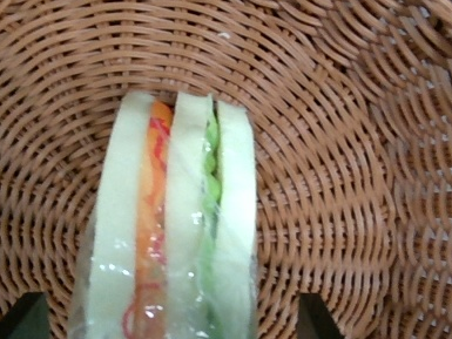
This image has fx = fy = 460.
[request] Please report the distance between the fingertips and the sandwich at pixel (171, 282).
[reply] 39 millimeters
